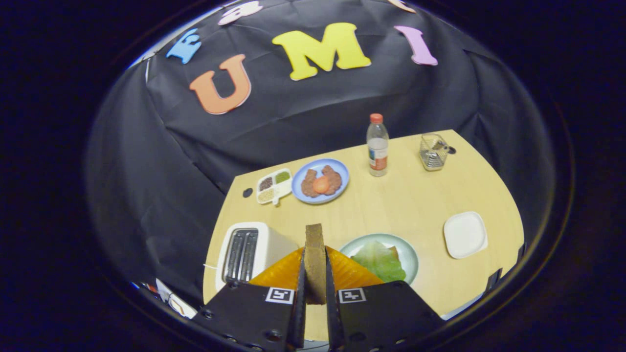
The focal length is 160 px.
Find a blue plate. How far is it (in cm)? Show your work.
Location: (316, 165)
Edges: (294, 194), (347, 168)
Size in the image = √((347 − 294)² + (194 − 168)²) = 59 px
Physical size ≈ 21.3 cm
Distance from the camera = focal length × physical size ÷ size in the image = 160 × 21.3 ÷ 59 = 57.8 cm
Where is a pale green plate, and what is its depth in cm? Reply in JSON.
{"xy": [407, 255], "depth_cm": 27.6}
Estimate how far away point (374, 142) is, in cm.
40.8
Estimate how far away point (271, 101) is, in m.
0.60
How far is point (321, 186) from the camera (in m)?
0.51
